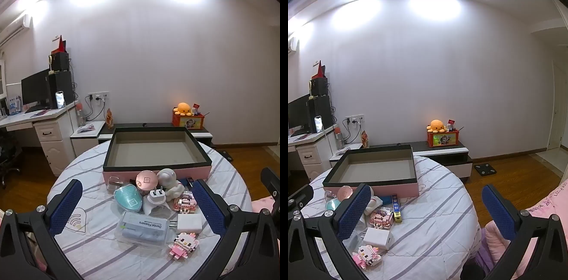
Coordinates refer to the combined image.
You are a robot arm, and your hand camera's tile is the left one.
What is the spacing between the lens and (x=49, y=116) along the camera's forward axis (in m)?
0.95

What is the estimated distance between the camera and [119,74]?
1314 millimetres

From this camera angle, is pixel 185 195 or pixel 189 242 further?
pixel 185 195

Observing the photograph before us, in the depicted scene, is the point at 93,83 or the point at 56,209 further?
the point at 93,83

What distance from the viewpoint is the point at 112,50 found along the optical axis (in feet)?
3.87

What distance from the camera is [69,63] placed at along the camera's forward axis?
1135 mm

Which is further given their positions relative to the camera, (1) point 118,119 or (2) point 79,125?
(1) point 118,119

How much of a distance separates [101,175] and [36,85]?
1.55 metres

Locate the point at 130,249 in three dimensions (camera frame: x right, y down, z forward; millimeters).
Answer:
(-15, 193, 174)

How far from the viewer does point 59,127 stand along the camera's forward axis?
3.377 feet

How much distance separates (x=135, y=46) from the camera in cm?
117.3

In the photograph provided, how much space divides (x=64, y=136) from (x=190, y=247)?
126.2cm

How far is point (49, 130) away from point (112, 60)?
970mm

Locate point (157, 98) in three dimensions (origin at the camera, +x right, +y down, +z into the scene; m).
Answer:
(0.198, -0.476, 1.453)

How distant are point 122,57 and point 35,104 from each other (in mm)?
1304

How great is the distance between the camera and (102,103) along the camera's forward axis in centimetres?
145.0

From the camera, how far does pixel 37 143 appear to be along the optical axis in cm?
170.6
